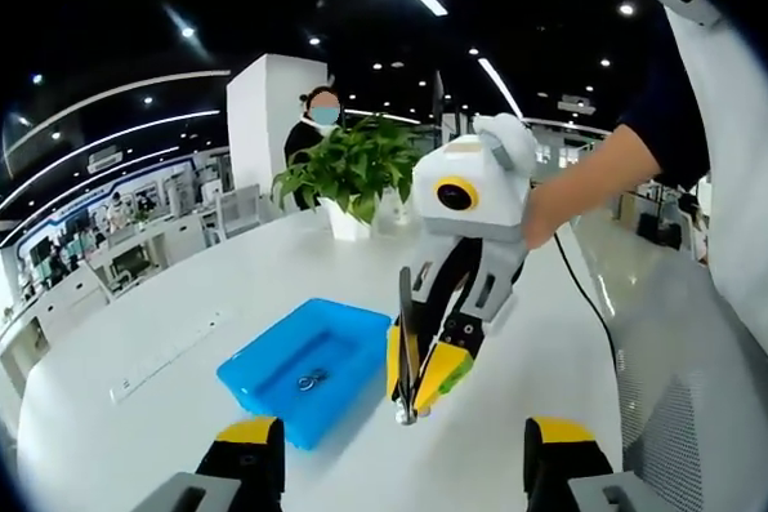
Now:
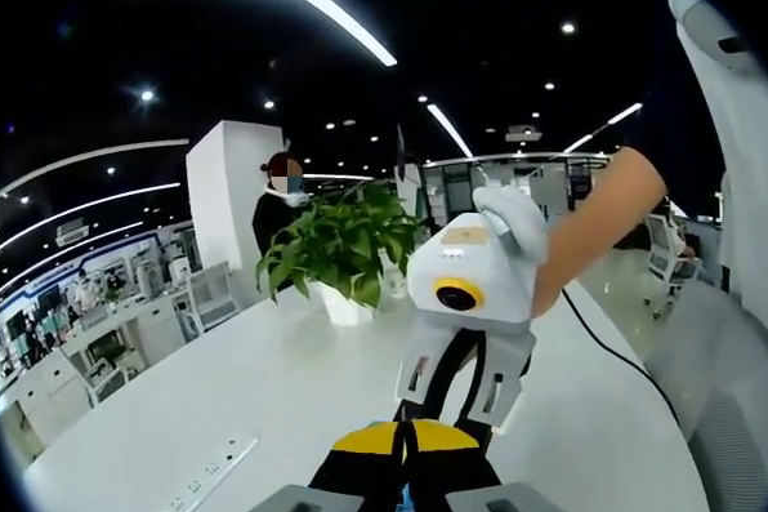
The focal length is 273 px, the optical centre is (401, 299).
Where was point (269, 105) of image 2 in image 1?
[315, 41]
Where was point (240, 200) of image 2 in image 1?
[277, 129]
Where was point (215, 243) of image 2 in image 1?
[250, 169]
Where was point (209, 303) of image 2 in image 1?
[236, 222]
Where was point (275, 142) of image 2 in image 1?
[319, 77]
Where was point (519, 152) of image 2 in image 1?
[571, 123]
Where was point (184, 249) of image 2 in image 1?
[219, 173]
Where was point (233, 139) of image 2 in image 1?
[276, 72]
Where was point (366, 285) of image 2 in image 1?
[363, 203]
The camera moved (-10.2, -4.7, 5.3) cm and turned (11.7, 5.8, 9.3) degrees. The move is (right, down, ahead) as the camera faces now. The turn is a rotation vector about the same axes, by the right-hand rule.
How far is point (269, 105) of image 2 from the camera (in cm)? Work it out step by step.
In image 1: (315, 41)
Lens distortion: too large to triangulate
Estimated depth: about 241.5 cm
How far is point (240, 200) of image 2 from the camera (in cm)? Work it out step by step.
In image 1: (277, 129)
Lens distortion: too large to triangulate
Estimated depth: about 250.2 cm
